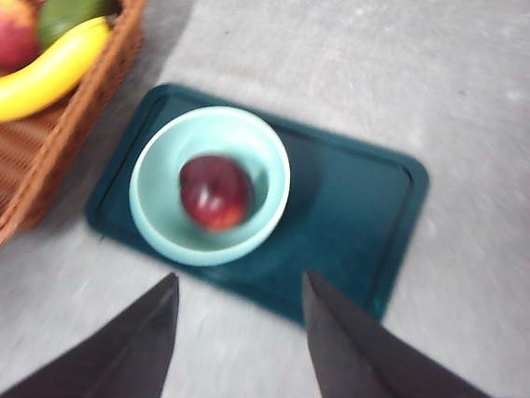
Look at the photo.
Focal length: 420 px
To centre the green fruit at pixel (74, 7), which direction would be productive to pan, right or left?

Left

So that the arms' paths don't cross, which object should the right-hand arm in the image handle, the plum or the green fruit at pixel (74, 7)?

The plum

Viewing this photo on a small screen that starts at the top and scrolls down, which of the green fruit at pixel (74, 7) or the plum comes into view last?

The plum

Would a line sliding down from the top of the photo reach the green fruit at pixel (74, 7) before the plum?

Yes

